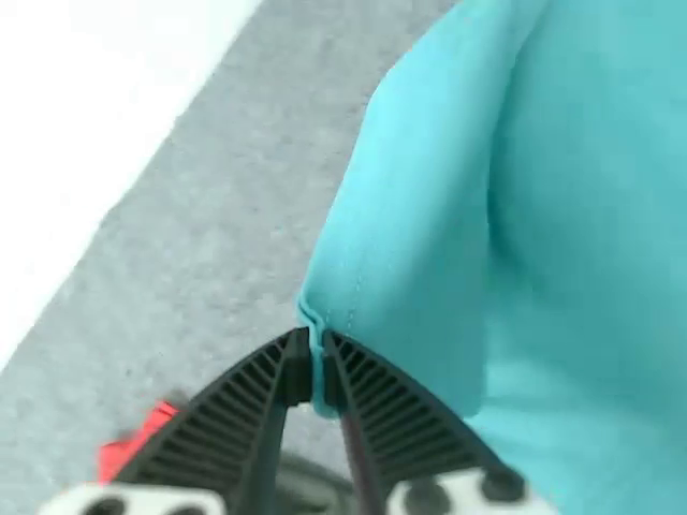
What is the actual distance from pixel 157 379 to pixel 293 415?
0.122 m

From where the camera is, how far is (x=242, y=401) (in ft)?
0.329

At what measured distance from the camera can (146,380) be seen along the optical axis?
0.367 metres

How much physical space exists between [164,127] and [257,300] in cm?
18.5

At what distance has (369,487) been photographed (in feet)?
0.265

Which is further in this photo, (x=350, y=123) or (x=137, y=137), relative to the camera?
(x=137, y=137)

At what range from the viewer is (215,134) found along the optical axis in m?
0.383

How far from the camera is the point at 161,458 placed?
8.4 centimetres

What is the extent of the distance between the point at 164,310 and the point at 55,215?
0.467 ft

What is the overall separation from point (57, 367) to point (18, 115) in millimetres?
210

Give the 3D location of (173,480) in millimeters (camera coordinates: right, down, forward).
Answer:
(-27, 36, 79)

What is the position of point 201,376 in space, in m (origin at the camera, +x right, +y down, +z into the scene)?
(-0.099, 0.083, 0.344)

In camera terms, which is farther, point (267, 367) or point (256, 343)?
point (256, 343)

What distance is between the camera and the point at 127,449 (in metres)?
0.347

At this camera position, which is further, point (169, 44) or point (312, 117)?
point (169, 44)

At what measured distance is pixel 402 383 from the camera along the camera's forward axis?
10.5 centimetres

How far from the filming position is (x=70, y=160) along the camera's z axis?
0.392 m
